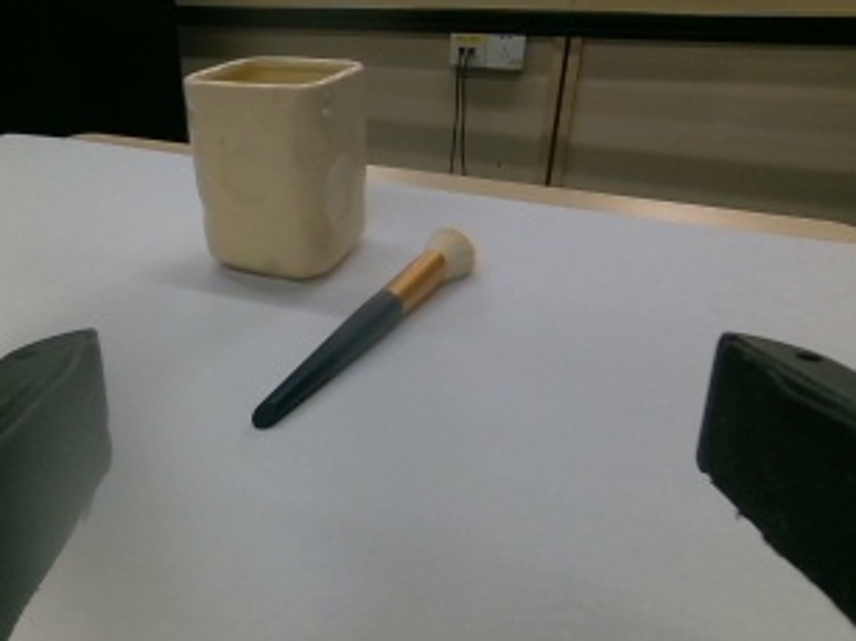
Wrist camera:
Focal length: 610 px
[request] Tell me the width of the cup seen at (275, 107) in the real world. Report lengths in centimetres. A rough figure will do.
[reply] 10 cm
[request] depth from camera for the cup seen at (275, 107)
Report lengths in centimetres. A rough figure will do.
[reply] 29 cm
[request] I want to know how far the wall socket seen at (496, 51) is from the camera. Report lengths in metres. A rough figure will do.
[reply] 1.41 m
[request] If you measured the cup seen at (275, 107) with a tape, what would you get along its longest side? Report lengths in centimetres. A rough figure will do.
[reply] 13 cm
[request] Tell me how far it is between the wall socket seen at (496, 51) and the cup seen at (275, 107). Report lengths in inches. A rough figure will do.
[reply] 51 in
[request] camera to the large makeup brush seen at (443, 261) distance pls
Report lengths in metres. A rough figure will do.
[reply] 0.33 m
